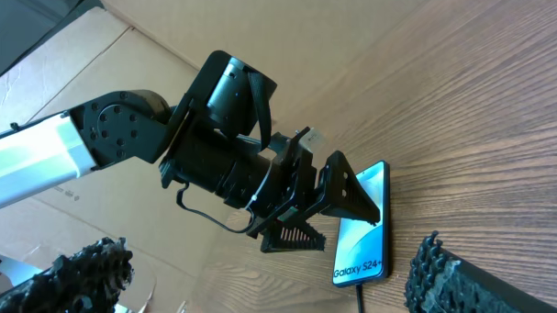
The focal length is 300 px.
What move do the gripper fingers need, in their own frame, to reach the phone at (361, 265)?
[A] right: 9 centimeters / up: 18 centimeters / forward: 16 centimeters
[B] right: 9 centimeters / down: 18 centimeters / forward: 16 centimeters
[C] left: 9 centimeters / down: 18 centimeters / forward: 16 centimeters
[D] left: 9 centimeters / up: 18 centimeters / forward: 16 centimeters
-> [B] right: 9 centimeters / down: 18 centimeters / forward: 16 centimeters
